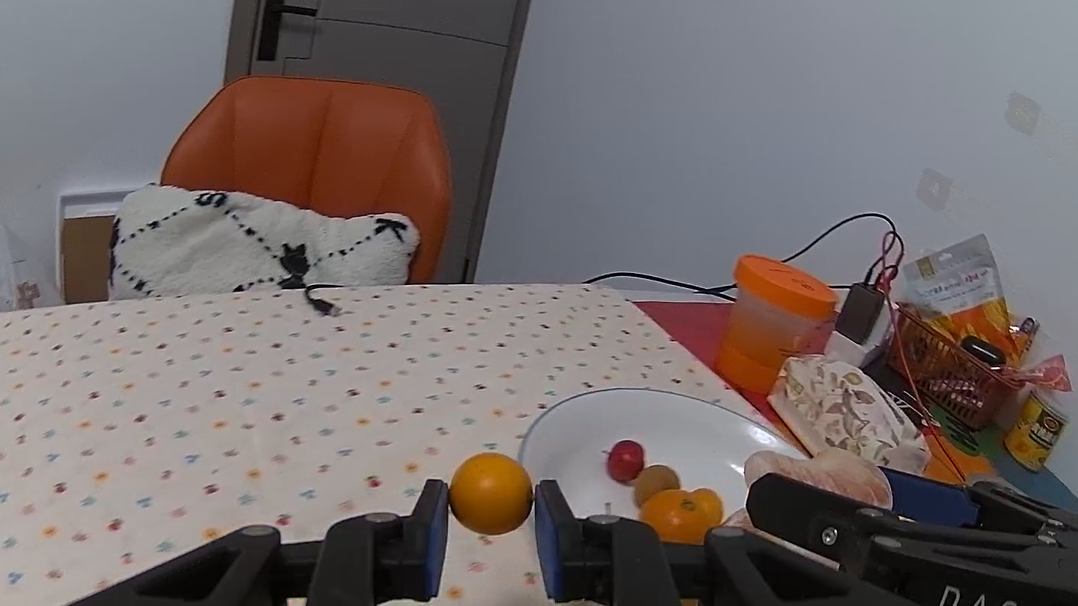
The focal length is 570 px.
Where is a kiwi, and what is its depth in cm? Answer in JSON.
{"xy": [657, 483], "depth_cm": 29.5}
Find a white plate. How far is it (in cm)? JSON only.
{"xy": [653, 407], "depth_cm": 35.5}
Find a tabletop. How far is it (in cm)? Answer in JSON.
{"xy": [121, 400], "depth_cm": 30.0}
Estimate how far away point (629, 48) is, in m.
1.19
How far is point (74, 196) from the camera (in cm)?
120.9
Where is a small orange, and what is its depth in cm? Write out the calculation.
Position in the image: (491, 493)
Edges: (490, 452), (490, 535)
Apparent span = 535 - 452 = 83 px
Physical span ≈ 2.4 cm
Distance from the camera = focal length × physical span / apparent span = 570 × 2.4 / 83 = 16.5 cm
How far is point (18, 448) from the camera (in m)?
0.24
